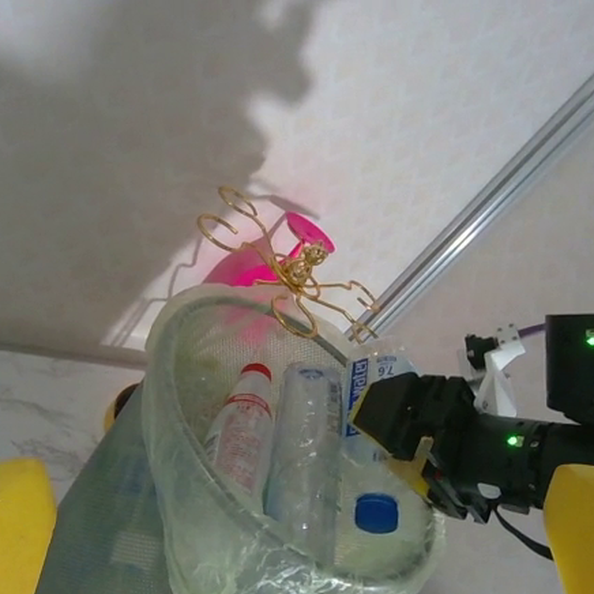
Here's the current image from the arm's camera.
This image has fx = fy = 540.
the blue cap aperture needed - 3.4 centimetres
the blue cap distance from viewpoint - 40.8 centimetres
